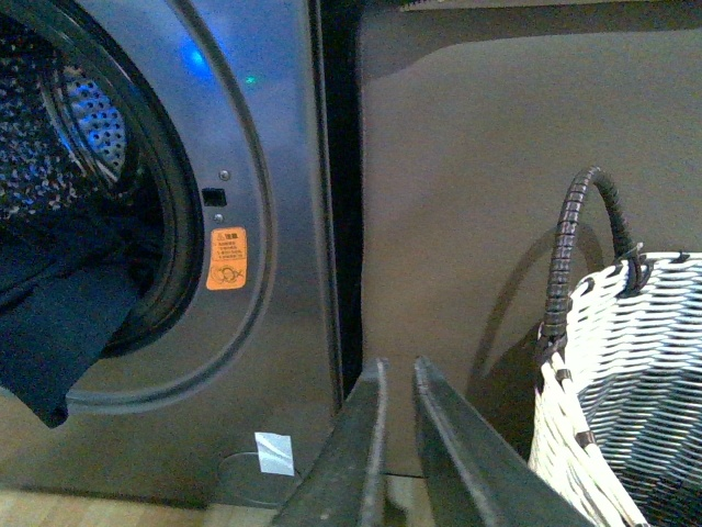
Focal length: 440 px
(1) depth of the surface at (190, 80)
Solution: 30.4 centimetres
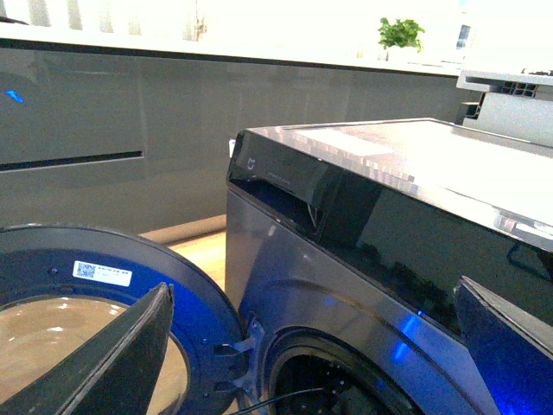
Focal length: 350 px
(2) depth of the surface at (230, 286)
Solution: 58.8 centimetres
